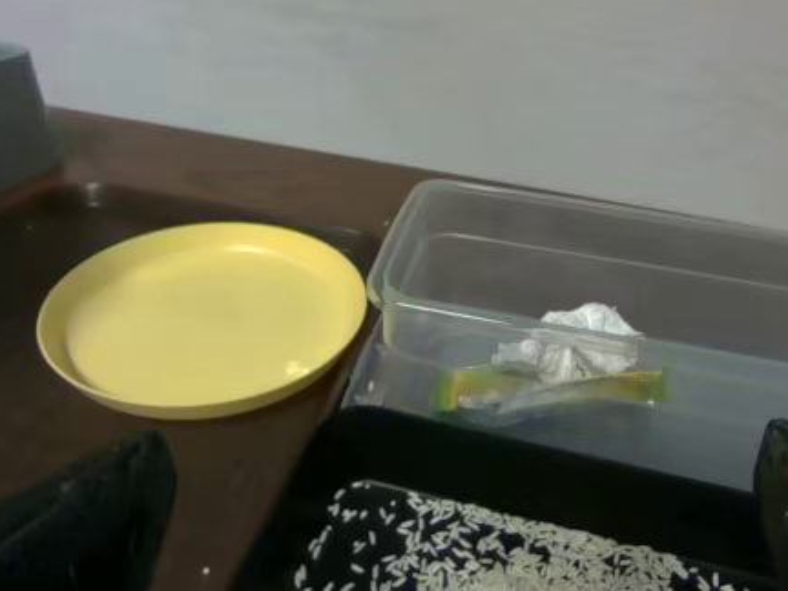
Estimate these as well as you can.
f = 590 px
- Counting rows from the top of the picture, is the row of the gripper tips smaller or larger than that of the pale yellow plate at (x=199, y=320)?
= larger
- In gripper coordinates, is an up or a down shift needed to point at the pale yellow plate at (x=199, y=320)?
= down
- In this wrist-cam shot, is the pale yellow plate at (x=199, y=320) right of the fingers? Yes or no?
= no
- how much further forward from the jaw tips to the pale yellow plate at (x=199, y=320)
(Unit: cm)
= 24.6
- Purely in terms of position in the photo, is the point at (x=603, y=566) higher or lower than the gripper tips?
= lower
